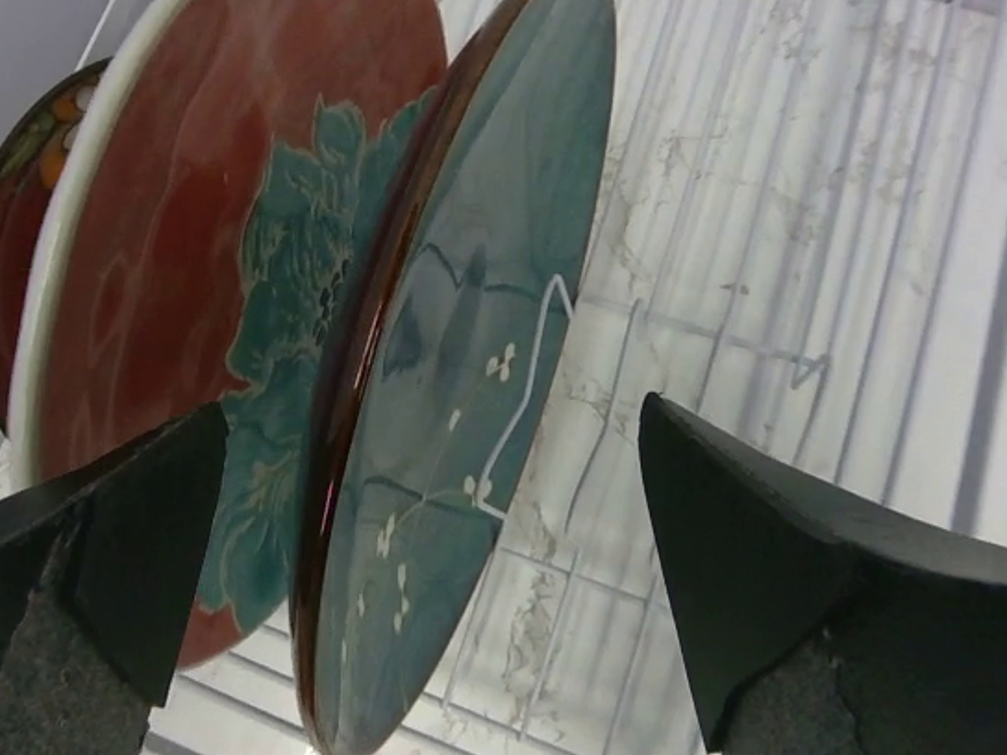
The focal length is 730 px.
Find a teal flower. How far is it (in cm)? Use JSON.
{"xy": [319, 206], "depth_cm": 23.8}
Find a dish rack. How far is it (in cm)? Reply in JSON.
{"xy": [808, 224], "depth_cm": 32.7}
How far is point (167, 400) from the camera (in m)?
0.186
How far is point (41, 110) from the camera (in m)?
0.219
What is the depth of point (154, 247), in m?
0.160
